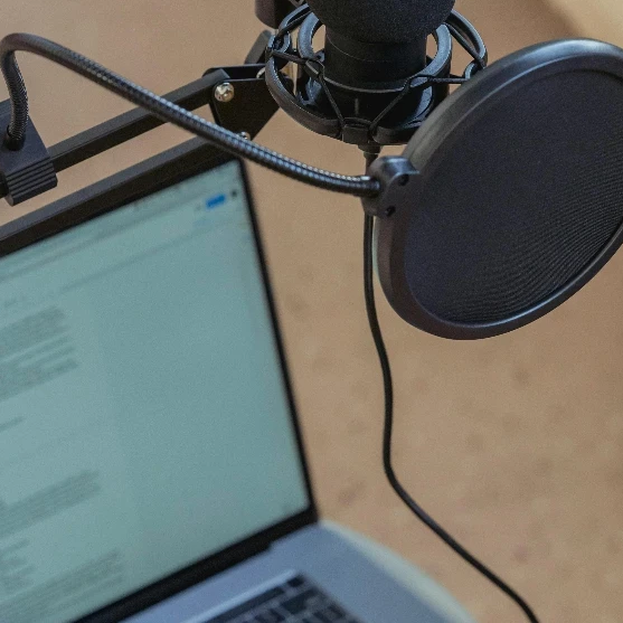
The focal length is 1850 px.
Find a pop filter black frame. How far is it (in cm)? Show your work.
Position in the image: (463, 120)
Endpoints: (389, 301), (622, 50)
Size in the image = √((622 − 389)² + (301 − 50)²) = 342 px
Actual size ≈ 15.0 cm
Distance from the camera = focal length × actual size ÷ size in the image = 1850 × 15.0 ÷ 342 = 81.1 cm
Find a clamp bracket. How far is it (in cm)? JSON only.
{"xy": [15, 162], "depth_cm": 87.7}
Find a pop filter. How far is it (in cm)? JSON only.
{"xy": [518, 188], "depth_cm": 84.4}
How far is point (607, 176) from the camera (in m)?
0.878
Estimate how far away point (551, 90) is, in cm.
81.9
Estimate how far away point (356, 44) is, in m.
0.845
